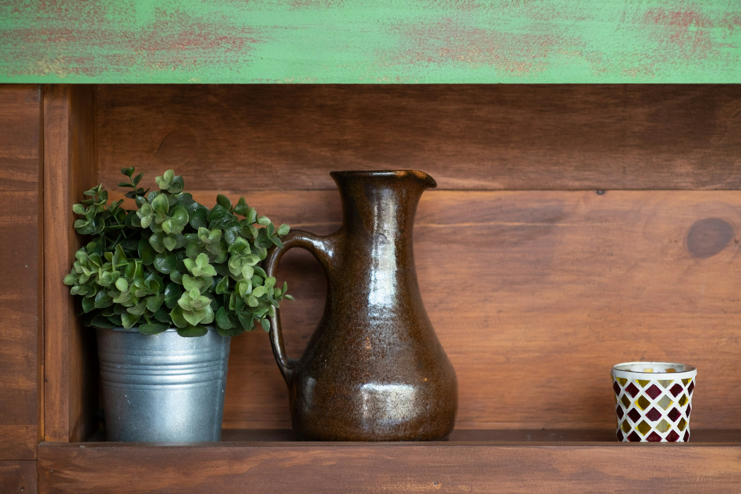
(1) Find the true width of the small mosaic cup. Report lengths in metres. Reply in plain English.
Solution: To fit around the small mosaic cup, the fingers should spread 0.073 m.
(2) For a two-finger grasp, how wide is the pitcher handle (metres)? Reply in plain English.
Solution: A grasp on the pitcher handle requires a jaw opening of about 0.057 m.
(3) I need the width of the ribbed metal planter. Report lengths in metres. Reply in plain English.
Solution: A gripper closing on the ribbed metal planter needs an opening of about 0.111 m.
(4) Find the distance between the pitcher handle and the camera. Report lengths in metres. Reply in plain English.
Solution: Along the camera's viewing axis, the pitcher handle is 0.969 m out.
